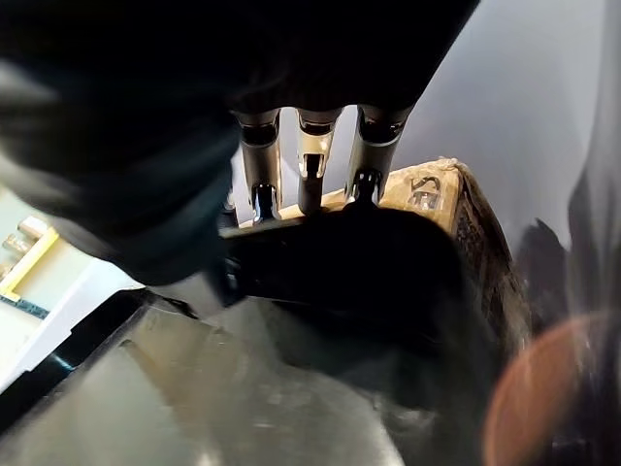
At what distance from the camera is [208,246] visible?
8.6cm

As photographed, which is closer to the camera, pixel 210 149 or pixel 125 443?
pixel 210 149

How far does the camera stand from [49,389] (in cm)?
12.4

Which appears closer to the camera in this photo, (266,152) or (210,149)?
(210,149)

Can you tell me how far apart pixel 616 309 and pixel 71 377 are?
276 millimetres

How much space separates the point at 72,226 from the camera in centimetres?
6.6

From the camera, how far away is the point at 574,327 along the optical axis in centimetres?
16.3

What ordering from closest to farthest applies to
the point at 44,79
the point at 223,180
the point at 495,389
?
the point at 44,79 → the point at 223,180 → the point at 495,389

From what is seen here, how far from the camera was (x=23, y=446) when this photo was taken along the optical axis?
0.341ft

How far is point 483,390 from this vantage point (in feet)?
0.326

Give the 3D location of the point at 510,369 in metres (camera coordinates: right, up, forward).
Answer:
(0.079, -0.045, 0.113)

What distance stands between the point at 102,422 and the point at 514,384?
0.140 metres

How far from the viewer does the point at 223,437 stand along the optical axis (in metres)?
0.099

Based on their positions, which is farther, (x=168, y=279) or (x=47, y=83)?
(x=168, y=279)

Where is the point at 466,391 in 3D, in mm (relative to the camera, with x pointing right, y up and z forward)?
(53, -44, 95)

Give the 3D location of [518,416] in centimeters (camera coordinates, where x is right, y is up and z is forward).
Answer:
(7.4, -5.6, 10.2)

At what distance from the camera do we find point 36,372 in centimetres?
13.3

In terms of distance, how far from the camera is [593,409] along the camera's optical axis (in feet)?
0.386

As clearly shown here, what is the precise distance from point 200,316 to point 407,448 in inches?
3.67

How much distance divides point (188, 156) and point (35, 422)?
0.406 feet

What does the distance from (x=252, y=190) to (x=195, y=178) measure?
72 mm

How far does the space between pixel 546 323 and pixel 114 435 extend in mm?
203

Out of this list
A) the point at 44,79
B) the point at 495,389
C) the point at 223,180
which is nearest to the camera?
the point at 44,79
